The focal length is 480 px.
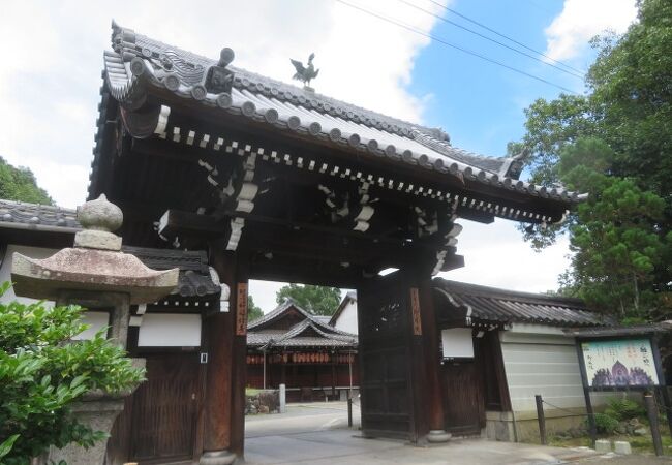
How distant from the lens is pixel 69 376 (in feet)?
9.55

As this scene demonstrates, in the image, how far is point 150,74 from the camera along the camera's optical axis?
4.70 m

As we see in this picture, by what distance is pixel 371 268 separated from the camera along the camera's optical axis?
32.2ft

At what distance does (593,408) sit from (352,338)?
20182 millimetres

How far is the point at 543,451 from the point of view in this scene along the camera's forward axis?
7957 mm

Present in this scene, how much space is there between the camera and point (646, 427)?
9680 millimetres

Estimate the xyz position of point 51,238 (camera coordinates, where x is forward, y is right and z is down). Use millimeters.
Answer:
(7676, -4591, 92)

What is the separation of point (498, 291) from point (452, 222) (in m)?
3.23

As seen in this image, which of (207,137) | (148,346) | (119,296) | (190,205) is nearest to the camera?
(119,296)

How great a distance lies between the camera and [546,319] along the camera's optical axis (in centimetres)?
1013

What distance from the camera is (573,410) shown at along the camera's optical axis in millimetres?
10344

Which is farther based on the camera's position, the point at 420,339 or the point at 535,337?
the point at 535,337

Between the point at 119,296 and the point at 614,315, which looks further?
the point at 614,315

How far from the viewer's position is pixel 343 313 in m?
42.6

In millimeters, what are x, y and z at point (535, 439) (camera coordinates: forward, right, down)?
(9328, 3898, 4060)

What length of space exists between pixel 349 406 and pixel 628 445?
23.1ft

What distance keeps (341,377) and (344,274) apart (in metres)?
21.5

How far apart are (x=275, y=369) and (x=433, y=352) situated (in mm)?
21067

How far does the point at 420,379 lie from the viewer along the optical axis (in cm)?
838

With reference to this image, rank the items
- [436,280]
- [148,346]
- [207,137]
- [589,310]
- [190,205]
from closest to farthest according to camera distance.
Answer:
[207,137]
[148,346]
[190,205]
[436,280]
[589,310]

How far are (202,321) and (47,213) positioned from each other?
11.0ft

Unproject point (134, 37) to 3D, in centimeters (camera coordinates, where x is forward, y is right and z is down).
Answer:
(812, -343, -332)
